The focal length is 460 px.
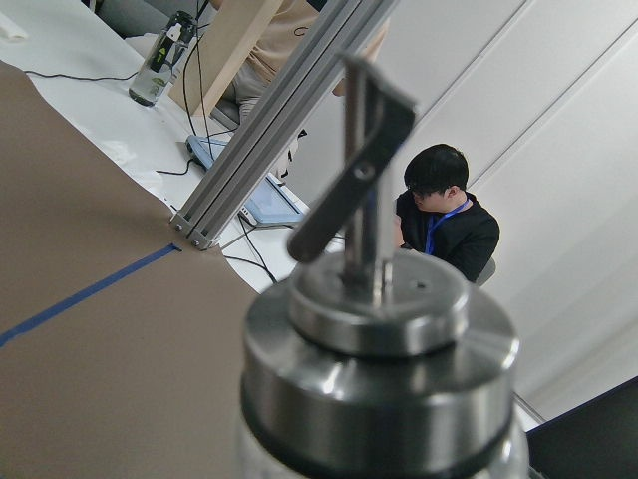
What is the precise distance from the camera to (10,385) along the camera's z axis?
36.5 cm

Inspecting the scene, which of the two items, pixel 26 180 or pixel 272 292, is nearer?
pixel 272 292

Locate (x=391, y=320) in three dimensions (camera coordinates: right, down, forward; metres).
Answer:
(0.020, 0.023, 0.131)

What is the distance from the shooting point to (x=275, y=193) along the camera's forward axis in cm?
120.0

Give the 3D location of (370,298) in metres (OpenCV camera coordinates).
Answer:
(0.015, 0.019, 0.141)

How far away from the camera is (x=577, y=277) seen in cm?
239.3

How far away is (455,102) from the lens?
230.0cm

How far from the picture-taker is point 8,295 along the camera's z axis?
42.0 cm

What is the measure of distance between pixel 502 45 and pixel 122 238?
2149 millimetres

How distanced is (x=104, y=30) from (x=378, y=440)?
151.4 cm

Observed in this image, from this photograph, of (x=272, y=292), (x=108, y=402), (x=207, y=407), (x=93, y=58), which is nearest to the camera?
(x=272, y=292)

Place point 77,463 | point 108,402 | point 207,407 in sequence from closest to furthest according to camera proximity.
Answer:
point 77,463, point 108,402, point 207,407

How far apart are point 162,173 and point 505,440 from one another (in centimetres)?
92.7

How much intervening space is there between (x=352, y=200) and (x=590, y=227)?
8.382 ft

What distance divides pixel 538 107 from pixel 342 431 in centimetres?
243.5

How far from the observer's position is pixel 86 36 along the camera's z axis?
1217 mm

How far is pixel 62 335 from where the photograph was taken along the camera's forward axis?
426 millimetres

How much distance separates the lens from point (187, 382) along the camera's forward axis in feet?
1.58

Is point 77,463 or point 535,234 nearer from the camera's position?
point 77,463

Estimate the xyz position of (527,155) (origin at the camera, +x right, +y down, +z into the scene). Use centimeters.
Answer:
(103.0, -41.1, 228.8)

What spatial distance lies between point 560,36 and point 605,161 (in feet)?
2.05

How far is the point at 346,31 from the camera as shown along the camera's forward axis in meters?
0.52

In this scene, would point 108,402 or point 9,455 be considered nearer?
point 9,455
